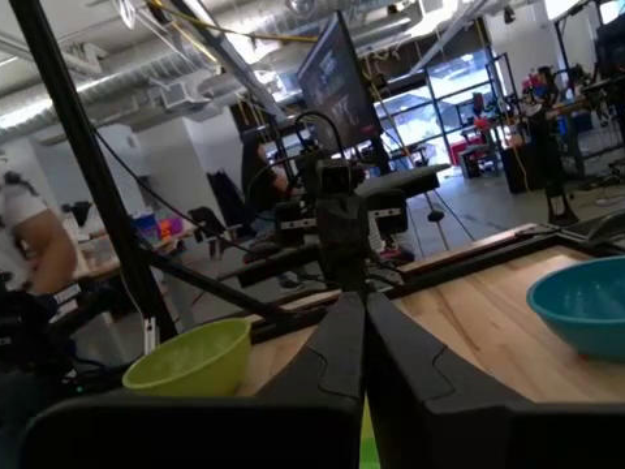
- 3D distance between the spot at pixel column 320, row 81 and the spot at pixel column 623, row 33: 3.683 metres
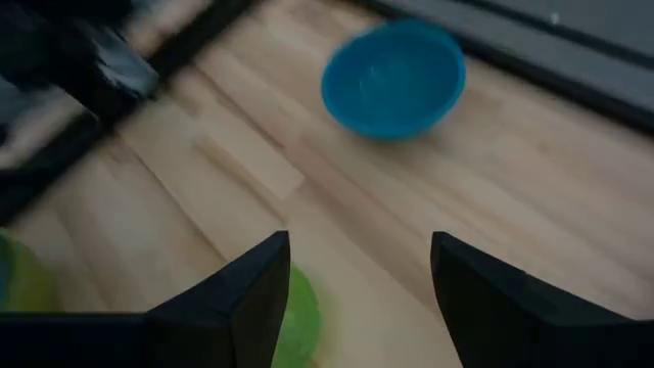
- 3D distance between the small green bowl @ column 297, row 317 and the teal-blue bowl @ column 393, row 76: 0.293 metres
